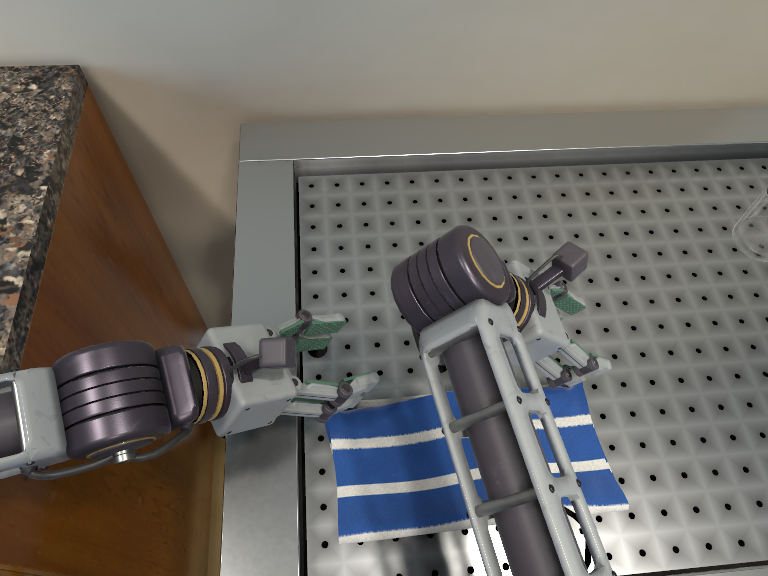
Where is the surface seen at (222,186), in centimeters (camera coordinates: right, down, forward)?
(-27.2, -17.1, 97.5)

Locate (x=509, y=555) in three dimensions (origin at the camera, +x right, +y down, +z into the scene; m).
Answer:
(0.083, 0.177, 0.383)

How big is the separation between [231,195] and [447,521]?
0.658 metres

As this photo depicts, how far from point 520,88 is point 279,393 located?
23.55 inches

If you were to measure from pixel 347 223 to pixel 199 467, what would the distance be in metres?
0.749

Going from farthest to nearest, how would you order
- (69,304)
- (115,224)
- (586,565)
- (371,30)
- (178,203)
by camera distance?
(178,203) > (115,224) > (371,30) > (69,304) > (586,565)

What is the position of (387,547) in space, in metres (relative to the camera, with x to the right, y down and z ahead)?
(0.004, 0.262, 0.583)

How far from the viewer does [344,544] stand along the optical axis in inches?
22.96

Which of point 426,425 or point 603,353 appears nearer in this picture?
point 426,425

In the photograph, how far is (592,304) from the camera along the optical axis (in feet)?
2.424

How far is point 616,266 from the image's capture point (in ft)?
2.527

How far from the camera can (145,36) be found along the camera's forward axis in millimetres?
723

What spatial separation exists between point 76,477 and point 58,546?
7.7 centimetres

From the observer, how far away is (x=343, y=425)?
2.102 ft

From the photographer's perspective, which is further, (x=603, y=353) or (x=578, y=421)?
(x=603, y=353)

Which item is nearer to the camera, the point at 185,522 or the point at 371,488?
the point at 371,488

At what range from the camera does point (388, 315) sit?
28.24 inches

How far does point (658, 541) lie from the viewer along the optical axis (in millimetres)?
598

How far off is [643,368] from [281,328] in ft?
1.439

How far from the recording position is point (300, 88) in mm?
814

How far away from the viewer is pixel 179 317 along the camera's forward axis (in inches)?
45.54

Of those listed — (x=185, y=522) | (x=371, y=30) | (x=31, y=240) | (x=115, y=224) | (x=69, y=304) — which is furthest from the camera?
(x=185, y=522)

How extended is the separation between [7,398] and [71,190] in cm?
37.9
